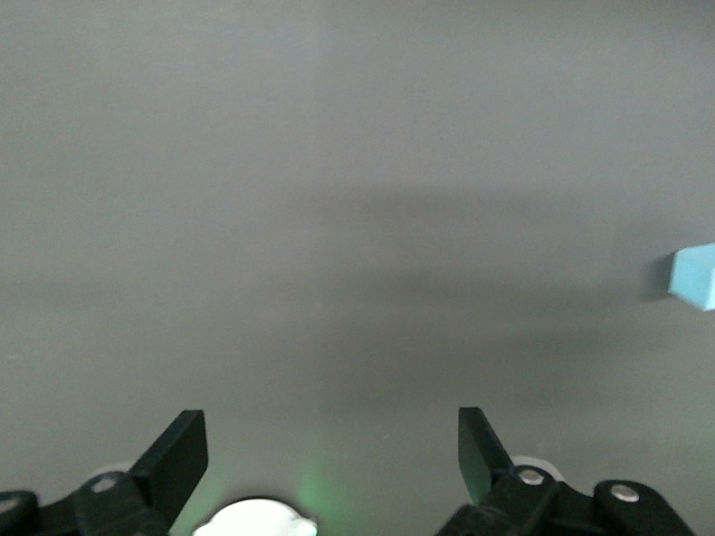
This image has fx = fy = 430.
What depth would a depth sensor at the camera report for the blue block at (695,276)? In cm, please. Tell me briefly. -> 55.9 centimeters from the camera.
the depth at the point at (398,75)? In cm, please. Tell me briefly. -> Roughly 45.9 centimeters from the viewpoint.
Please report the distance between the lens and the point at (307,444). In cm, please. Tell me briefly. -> 63.6 centimeters, roughly.
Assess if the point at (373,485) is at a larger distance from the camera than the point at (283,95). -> Yep.
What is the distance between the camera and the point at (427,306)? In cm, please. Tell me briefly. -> Somewhere near 56.7 centimeters.
